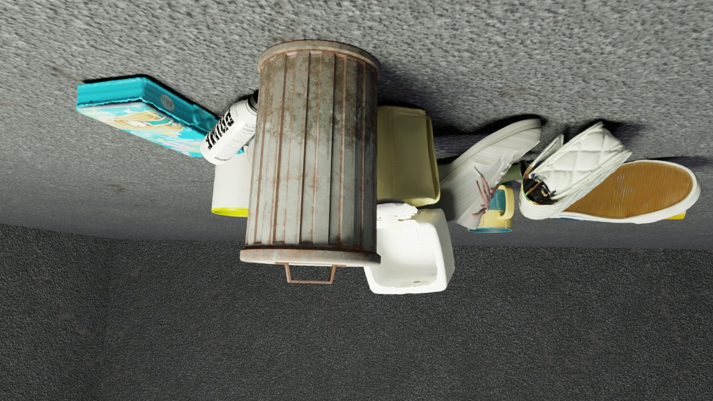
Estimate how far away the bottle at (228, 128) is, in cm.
60.6
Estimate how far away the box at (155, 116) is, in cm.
65.0
